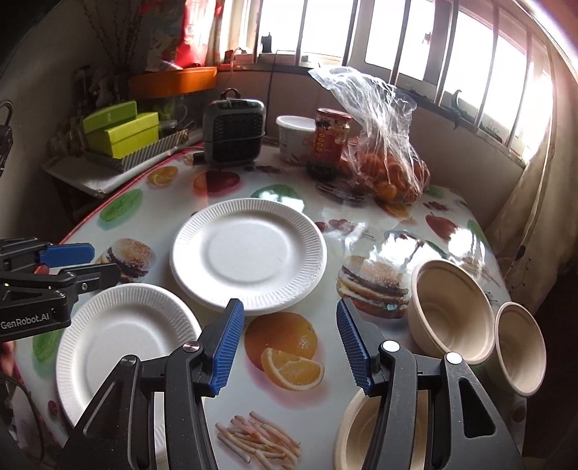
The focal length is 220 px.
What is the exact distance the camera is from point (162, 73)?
0.405 meters

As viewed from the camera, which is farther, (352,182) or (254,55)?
(254,55)

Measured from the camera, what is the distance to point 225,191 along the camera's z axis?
349 mm

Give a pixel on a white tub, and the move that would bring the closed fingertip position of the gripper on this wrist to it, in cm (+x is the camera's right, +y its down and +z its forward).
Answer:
[296,139], offset (1.6, -24.9, 28.3)

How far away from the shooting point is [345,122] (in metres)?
0.338

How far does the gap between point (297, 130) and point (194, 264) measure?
32.1 cm

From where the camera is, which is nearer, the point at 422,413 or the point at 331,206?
the point at 422,413

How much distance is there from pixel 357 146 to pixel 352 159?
0.176ft

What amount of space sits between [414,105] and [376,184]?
225 millimetres

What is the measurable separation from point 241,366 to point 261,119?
0.390 meters

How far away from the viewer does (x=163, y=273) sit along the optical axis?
221mm

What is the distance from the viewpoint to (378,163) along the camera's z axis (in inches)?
14.69

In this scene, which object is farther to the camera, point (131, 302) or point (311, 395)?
point (131, 302)

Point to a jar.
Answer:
[331, 141]

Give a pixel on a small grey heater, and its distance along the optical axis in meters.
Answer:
(235, 134), 0.362 meters

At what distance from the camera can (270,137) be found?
1.912 ft

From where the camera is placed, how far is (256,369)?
16.6cm

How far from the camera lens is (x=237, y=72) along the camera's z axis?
21.16 inches

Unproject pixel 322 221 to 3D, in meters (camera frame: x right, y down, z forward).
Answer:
(0.050, -0.036, 0.320)

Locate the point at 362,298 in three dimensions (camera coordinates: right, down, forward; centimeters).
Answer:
(8.1, 5.8, 22.9)
